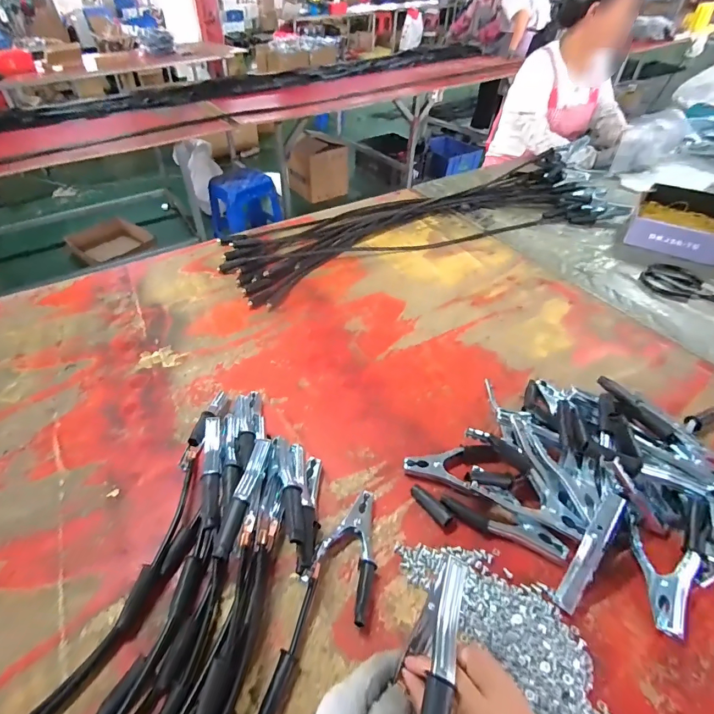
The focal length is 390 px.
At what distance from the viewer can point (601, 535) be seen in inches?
19.31

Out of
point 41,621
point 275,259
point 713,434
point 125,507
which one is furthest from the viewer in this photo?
point 275,259

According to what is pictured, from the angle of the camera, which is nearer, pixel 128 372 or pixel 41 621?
pixel 41 621

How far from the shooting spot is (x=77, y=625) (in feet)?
1.503

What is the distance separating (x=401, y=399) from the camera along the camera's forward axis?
705 mm

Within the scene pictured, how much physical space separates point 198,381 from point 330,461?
29.7 centimetres

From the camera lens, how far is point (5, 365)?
74.3cm

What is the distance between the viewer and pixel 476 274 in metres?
0.975

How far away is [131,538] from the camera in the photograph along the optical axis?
525 millimetres

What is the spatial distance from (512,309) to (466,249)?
0.814 ft

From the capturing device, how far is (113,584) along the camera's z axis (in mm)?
489

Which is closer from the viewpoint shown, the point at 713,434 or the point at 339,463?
the point at 339,463

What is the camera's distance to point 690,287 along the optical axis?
0.956 metres

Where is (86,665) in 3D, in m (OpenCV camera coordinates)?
(-0.292, 0.328, 0.430)

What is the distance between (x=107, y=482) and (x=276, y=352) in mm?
353

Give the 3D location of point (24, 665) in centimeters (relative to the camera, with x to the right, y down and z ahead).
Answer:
(-36.7, 33.6, 43.3)

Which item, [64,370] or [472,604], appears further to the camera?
[64,370]

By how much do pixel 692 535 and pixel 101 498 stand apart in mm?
750

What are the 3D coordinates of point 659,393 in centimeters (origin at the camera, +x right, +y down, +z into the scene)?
(50.0, 5.4, 73.1)

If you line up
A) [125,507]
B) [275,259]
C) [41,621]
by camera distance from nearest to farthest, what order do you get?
[41,621], [125,507], [275,259]

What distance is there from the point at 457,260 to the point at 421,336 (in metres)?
0.315

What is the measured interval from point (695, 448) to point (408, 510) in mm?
396

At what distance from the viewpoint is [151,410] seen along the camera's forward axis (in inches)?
26.33
